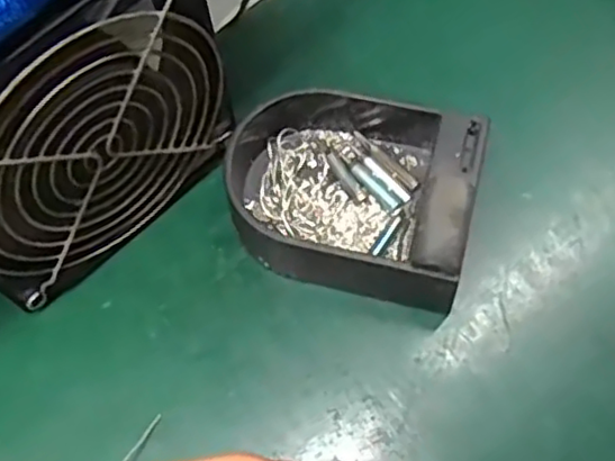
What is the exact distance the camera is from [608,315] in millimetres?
292

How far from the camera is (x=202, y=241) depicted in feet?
1.018

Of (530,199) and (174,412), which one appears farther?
(530,199)

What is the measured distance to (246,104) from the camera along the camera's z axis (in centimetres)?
33.7

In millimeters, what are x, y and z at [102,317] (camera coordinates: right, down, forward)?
(-84, 36, 300)

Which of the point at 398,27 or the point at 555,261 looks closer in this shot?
the point at 555,261

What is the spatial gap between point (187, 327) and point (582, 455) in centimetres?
15.7

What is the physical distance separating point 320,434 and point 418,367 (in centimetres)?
4.6

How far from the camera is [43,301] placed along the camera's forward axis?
0.968ft

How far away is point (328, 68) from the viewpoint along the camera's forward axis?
13.72 inches

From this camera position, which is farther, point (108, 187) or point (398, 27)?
point (398, 27)

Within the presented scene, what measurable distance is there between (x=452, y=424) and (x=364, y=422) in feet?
0.109

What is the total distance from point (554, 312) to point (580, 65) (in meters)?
0.127

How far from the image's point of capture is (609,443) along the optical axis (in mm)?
267

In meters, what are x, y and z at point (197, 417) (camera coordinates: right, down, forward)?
(-0.042, 0.072, 0.278)

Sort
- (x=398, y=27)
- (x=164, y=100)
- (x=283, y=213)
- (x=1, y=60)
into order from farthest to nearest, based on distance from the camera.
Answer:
(x=398, y=27) > (x=283, y=213) > (x=164, y=100) > (x=1, y=60)

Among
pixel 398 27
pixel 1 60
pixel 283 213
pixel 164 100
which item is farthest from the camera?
pixel 398 27

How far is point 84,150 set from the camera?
252 mm

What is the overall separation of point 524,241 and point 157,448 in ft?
0.554

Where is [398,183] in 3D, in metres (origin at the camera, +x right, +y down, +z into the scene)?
(0.038, -0.020, 0.310)

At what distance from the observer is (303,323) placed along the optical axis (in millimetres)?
294

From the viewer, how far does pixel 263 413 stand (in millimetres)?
278

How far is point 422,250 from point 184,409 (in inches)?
4.30
